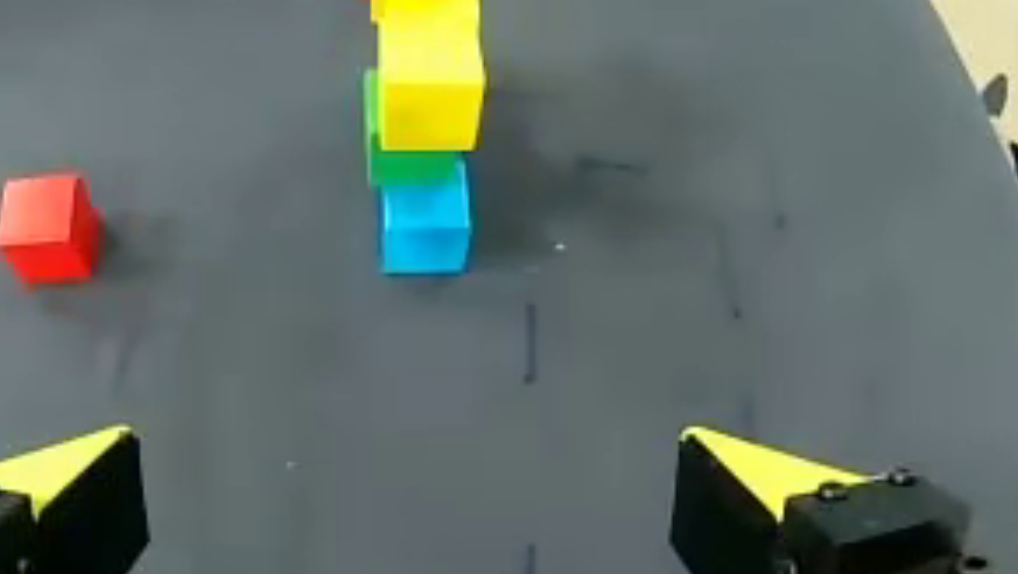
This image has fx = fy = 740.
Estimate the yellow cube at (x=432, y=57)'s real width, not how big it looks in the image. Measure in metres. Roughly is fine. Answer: About 0.03 m
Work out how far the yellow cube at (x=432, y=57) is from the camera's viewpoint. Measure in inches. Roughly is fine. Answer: About 9 in
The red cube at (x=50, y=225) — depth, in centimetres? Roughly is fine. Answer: About 24 cm
